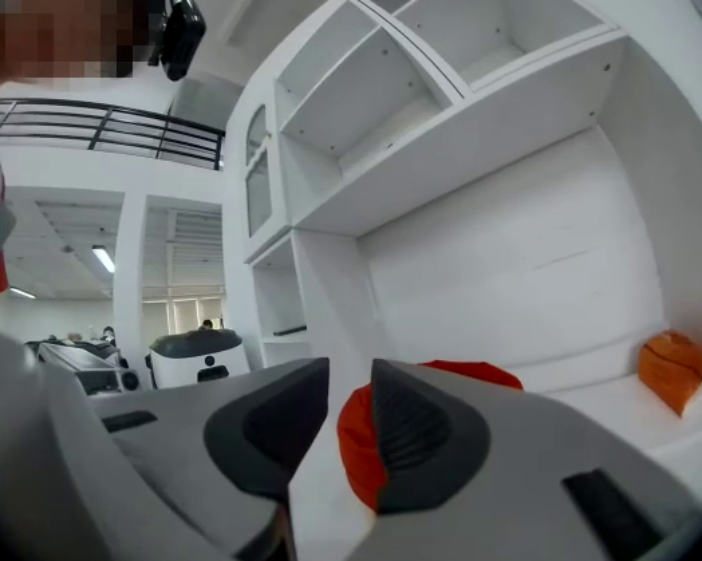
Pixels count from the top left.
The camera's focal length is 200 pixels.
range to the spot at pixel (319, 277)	17.6 inches.
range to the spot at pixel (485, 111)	7.0 inches.
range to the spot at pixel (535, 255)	12.1 inches.
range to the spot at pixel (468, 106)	6.7 inches.
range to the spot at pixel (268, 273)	24.4 inches.
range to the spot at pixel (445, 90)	7.2 inches.
